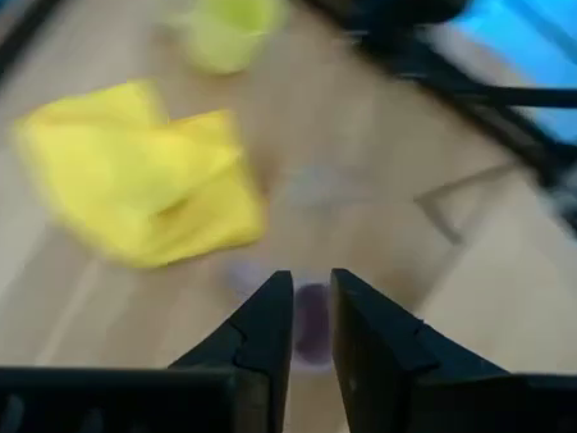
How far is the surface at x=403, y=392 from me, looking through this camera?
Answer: About 61 millimeters
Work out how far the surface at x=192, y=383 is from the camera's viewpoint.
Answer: About 34 millimeters
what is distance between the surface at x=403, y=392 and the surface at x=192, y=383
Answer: About 38 millimeters
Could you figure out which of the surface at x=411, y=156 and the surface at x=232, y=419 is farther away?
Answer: The surface at x=411, y=156
